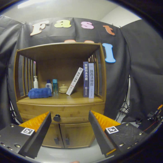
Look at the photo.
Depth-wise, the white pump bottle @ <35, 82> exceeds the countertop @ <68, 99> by 11 cm.
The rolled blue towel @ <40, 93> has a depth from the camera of 44 cm.
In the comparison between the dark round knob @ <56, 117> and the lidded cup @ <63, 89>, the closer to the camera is the dark round knob.
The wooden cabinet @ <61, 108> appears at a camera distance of 36 cm.
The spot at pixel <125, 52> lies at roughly 90 cm from the camera.
